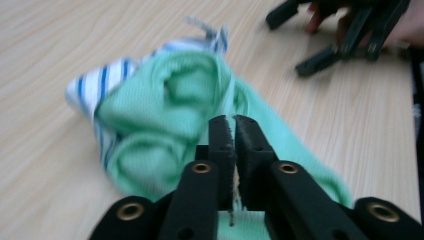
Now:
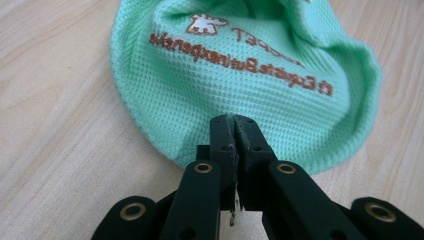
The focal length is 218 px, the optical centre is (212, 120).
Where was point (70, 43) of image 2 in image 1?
[92, 166]
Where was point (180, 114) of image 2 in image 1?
hidden
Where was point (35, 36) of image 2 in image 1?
[66, 163]
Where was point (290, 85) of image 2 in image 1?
hidden
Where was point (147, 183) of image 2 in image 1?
out of view
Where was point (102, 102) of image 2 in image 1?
hidden
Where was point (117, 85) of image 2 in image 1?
hidden
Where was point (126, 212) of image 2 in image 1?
on the gripper
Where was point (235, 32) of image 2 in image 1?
hidden
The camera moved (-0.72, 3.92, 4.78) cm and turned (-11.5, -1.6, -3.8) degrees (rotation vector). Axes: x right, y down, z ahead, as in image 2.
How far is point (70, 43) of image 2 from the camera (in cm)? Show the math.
Same point in image 1: (92, 166)
Lens distortion: small
With the camera's turn undone = (92, 166) rotated by (11.5, 1.6, 3.8) degrees = (101, 114)
Parallax in y = 114 − 43 = 71 px
Pixels from centre = 114 − 120 = -6 px
Depth = (focal length × move down − pixels from centre × move ahead) ÷ parallax = (218 × 3.92 − (-6) × 4.78) ÷ 71 = (854.56 − (-28.68)) ÷ 71 = 883.24 ÷ 71 = 12.4 cm
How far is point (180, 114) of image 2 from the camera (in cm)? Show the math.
Same point in image 1: hidden, so can't triangulate
Depth by eye ≈ 9.7 cm
